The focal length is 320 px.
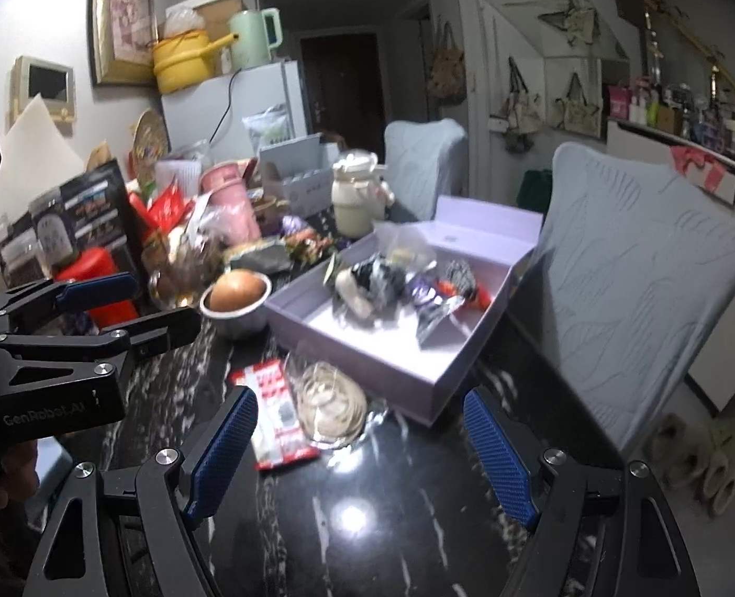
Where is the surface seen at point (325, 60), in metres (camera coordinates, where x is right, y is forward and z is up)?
(-0.477, 3.041, 2.823)

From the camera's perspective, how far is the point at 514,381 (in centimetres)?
30.5

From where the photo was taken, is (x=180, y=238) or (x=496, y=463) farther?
(x=180, y=238)

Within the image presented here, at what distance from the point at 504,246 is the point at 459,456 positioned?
1.159 feet

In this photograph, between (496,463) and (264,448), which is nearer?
(496,463)

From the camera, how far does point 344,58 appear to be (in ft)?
10.031

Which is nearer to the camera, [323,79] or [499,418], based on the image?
[499,418]

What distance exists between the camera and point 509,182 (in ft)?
6.584

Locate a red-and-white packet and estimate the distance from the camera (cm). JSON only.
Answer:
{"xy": [276, 415], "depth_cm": 28.8}

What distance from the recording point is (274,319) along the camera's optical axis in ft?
1.190

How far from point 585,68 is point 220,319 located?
2822 millimetres

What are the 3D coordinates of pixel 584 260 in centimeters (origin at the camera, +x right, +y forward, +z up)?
(39.5, 48.8, 7.0)

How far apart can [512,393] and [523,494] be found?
0.255 meters

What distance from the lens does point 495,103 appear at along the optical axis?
1674mm

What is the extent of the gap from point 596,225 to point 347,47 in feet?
12.660

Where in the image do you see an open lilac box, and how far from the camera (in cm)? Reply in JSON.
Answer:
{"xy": [369, 356], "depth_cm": 27.9}

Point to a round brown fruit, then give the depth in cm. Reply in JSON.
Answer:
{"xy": [236, 298], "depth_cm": 36.5}

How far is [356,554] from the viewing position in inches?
7.17

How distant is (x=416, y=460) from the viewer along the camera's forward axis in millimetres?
247

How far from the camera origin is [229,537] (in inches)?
7.48
